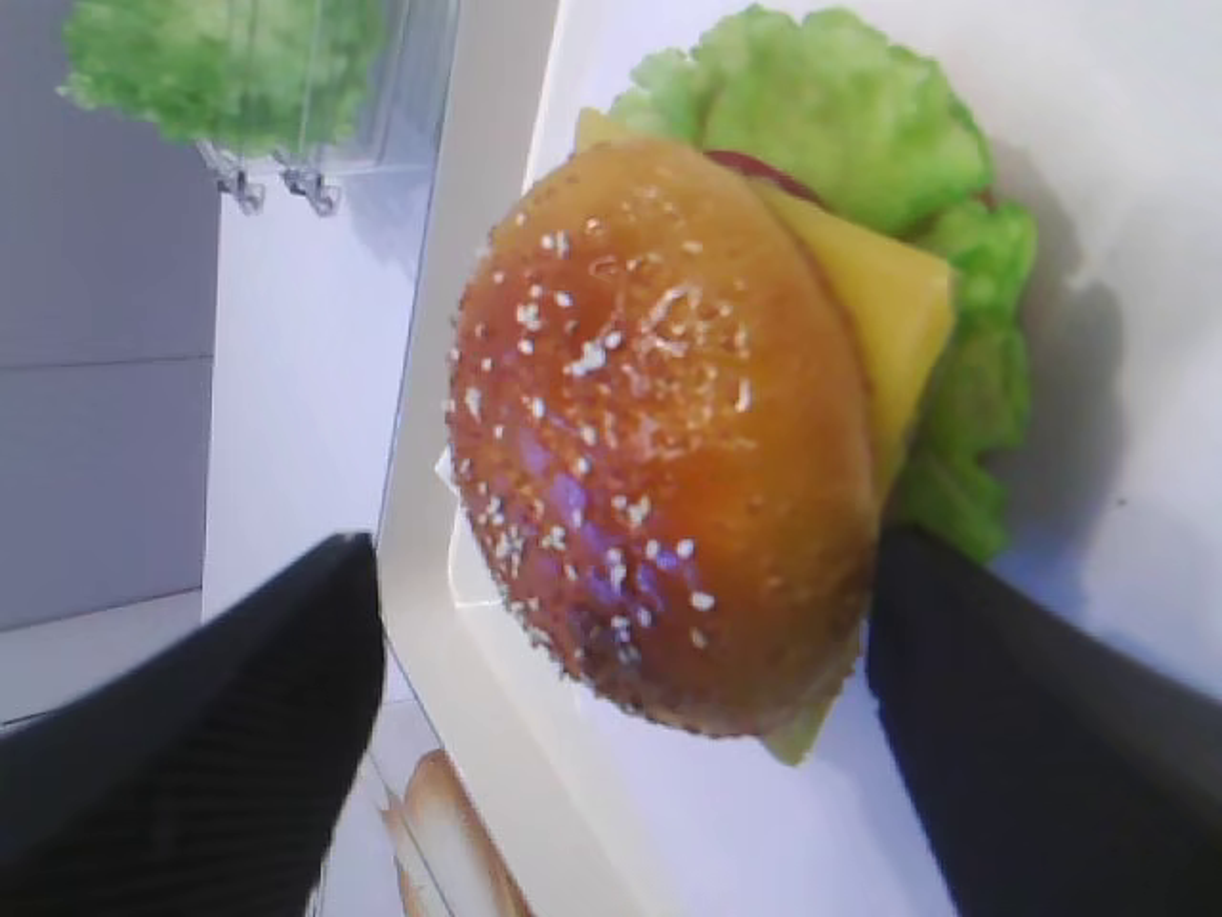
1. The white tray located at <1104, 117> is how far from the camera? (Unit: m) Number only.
0.141
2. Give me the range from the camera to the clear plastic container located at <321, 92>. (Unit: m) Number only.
0.280
